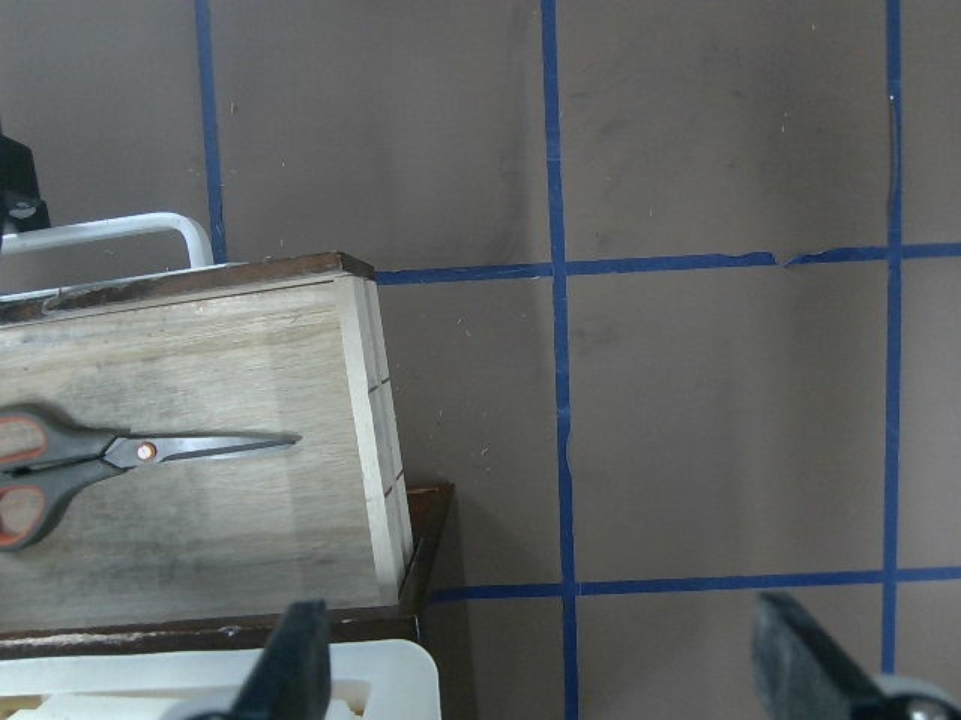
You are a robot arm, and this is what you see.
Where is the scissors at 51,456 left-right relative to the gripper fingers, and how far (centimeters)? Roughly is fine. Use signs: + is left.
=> 24
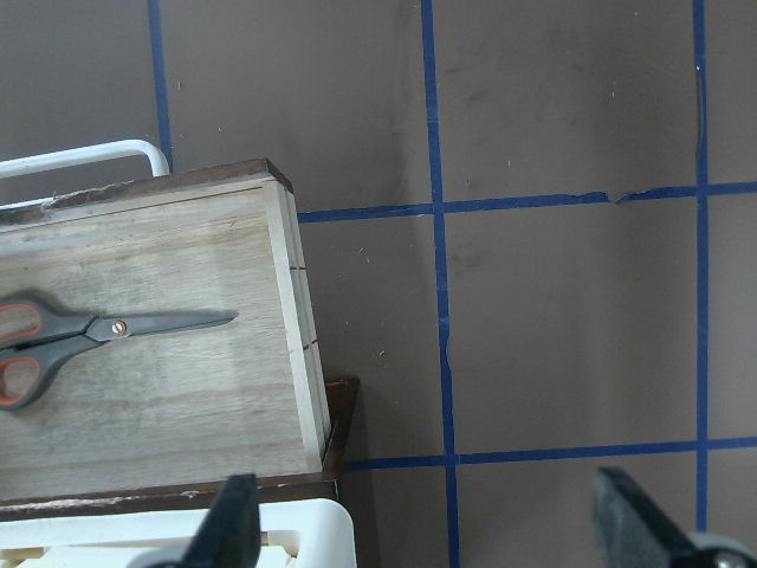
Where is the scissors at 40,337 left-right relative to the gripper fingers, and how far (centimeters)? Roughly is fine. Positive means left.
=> 25
